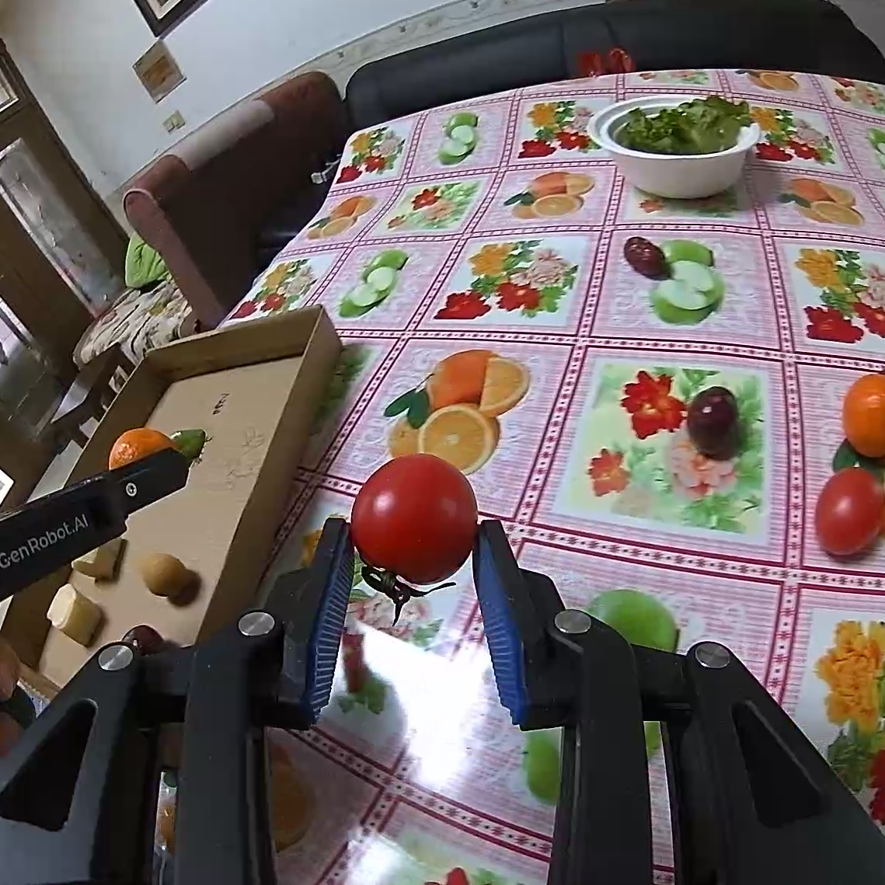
**Question:** What would you say the width of the red tomato seen at (x=416, y=514) is?
1: 30 millimetres
2: 8 millimetres
3: 58 millimetres
4: 15 millimetres
**Answer:** 1

**Question:** the depth at the red tomato seen at (x=416, y=514)?
1: 54 millimetres
2: 106 millimetres
**Answer:** 2

